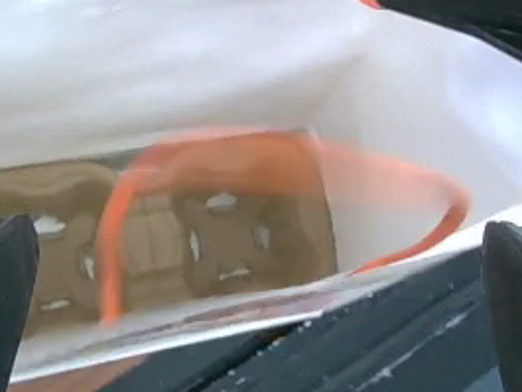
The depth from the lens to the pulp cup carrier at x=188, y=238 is 468 millimetres.
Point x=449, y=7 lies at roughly 183 millimetres from the camera.
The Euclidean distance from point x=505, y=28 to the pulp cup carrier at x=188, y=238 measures 307 millimetres.
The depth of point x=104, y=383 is 500 millimetres.
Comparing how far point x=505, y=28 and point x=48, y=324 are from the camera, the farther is point x=48, y=324.
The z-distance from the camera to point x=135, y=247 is 461 millimetres.
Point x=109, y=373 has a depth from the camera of 500 millimetres.
